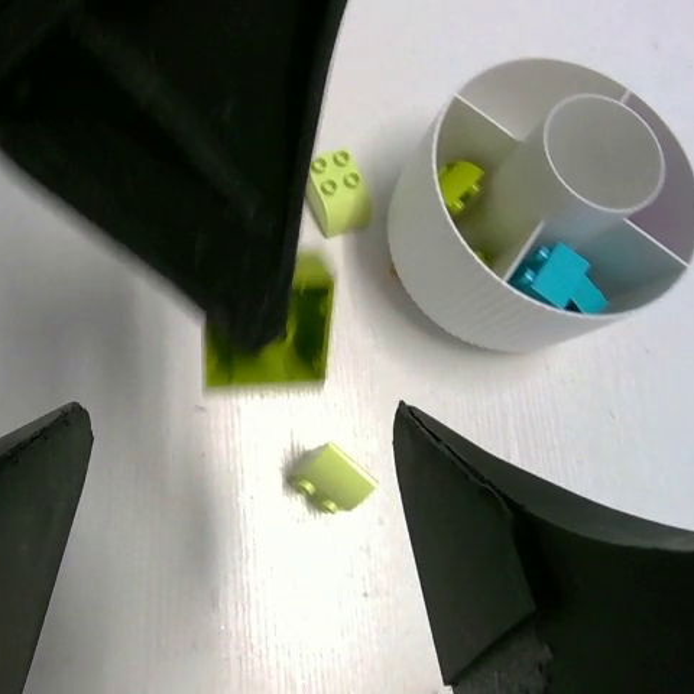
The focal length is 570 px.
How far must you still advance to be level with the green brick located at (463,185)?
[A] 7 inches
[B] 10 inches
A

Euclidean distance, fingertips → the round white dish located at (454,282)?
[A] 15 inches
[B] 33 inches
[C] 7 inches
C

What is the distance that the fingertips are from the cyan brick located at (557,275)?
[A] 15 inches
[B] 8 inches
B

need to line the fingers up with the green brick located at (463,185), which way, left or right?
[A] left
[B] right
B

